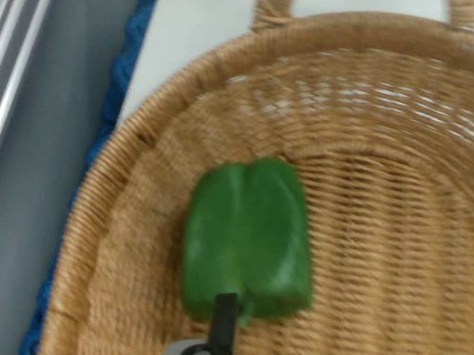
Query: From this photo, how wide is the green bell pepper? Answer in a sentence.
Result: I'd say 59 millimeters.
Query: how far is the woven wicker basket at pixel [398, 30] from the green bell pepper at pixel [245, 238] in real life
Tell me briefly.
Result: Somewhere around 127 millimeters.
